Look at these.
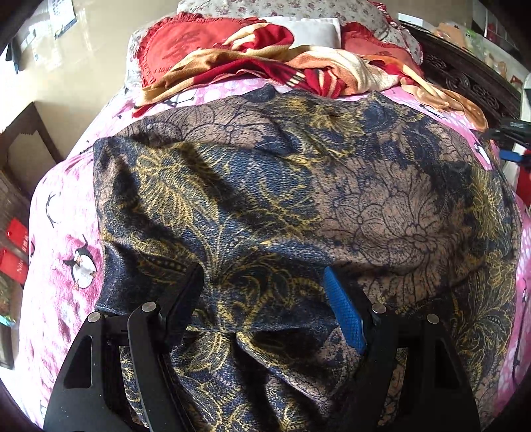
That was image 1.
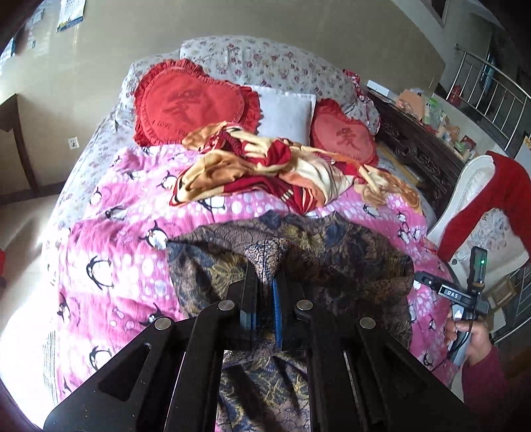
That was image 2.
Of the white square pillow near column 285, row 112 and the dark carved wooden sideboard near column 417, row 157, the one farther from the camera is the dark carved wooden sideboard.
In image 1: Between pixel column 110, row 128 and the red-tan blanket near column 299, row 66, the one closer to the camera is the red-tan blanket near column 299, row 66.
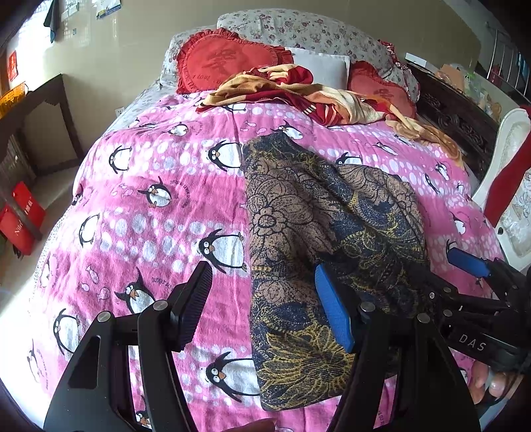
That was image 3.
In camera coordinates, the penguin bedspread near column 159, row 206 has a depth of twenty-two centimetres.
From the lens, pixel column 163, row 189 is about twenty-four centimetres away.
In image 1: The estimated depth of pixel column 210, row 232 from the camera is thirteen centimetres.
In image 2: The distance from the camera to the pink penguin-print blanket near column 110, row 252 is twenty-four centimetres.
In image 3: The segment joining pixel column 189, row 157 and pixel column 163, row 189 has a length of six centimetres.
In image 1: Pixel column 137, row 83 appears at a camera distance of fifty-five centimetres.
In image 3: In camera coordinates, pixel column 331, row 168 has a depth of twenty-four centimetres.
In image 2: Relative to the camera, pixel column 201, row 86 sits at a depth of fifty-six centimetres.
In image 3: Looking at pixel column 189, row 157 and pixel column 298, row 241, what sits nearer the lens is pixel column 298, row 241.
